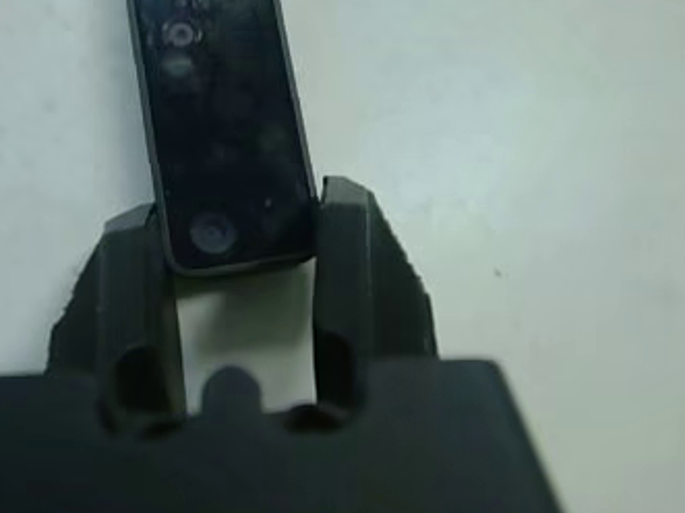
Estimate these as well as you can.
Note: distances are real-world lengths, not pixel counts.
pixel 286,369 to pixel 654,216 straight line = 3.2 inches
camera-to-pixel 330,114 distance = 4.9 inches
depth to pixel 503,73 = 5.3 inches
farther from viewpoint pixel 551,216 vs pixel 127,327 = pixel 551,216
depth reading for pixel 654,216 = 5.4 inches
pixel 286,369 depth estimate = 4.5 inches
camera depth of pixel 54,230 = 4.2 inches
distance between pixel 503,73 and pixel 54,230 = 3.8 inches
